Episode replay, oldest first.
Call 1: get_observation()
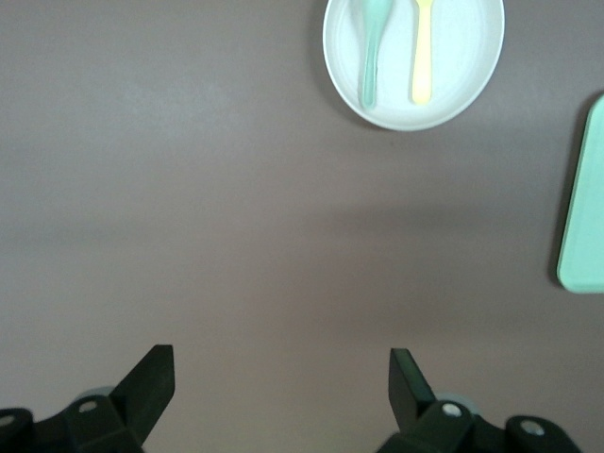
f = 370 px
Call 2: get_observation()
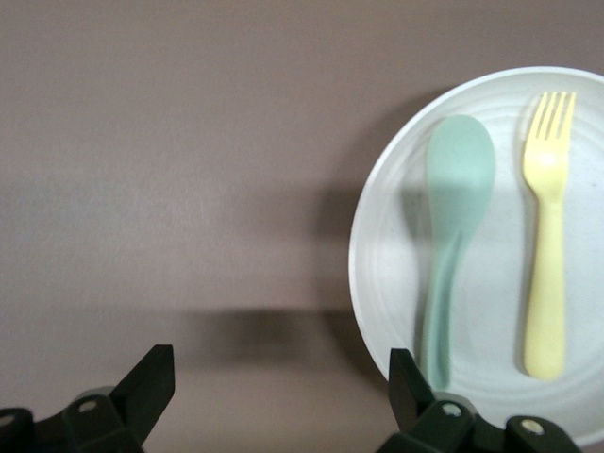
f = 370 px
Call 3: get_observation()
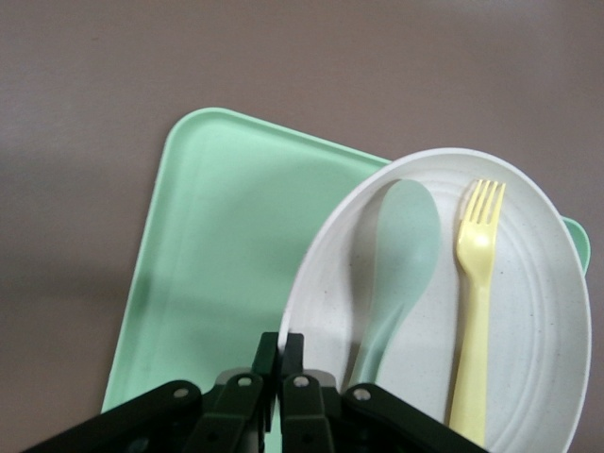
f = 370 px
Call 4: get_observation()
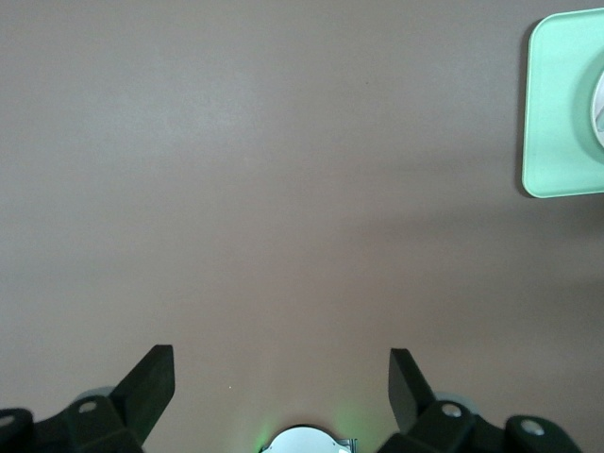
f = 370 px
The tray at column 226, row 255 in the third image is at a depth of 26.8cm.
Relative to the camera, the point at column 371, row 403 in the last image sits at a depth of 69.4cm.
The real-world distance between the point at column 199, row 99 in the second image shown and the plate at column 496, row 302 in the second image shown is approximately 20.7cm.
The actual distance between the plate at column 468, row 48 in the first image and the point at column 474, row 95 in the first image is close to 5.6cm.
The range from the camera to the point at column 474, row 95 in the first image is 42.0cm.
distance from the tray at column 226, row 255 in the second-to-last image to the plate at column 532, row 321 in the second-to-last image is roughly 20.7cm
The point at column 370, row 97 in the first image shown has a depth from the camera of 43.3cm.
